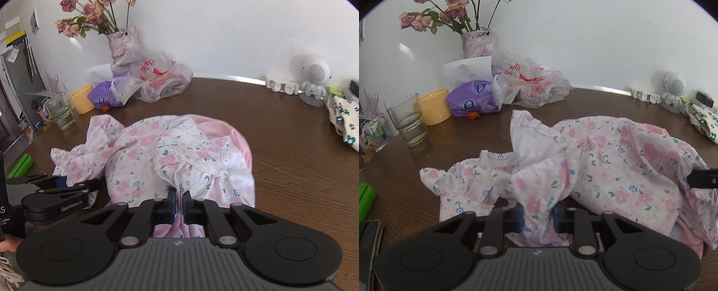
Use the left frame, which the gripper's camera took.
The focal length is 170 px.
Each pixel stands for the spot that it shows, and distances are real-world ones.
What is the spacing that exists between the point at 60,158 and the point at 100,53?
0.80 metres

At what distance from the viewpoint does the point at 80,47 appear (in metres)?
0.84

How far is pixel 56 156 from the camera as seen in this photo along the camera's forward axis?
0.951 feet

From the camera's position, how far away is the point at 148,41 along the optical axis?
1.844ft

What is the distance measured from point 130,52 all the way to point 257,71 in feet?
1.39

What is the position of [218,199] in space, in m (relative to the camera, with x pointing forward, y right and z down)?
(0.156, 0.038, 0.046)

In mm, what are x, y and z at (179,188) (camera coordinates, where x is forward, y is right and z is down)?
(147, -1, 33)

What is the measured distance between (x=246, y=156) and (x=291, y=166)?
81 mm

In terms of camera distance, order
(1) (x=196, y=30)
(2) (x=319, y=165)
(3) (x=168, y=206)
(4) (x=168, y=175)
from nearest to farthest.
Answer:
(3) (x=168, y=206) < (4) (x=168, y=175) < (2) (x=319, y=165) < (1) (x=196, y=30)

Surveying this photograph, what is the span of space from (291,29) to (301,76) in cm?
14.4

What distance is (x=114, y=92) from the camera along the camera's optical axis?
408 millimetres

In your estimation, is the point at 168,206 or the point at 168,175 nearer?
the point at 168,206

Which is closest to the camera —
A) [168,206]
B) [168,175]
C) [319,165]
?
[168,206]

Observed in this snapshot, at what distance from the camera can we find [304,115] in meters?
0.30

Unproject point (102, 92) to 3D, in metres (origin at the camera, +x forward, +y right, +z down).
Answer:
(0.444, -0.234, -0.180)

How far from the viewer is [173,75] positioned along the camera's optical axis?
0.47 metres

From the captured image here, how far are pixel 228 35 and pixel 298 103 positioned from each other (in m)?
0.29

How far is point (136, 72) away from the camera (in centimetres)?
51.1

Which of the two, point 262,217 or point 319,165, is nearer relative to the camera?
point 262,217

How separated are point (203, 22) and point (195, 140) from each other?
1.478ft

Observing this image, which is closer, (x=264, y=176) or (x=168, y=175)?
(x=168, y=175)

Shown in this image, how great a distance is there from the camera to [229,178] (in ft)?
0.55

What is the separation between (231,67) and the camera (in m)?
0.48
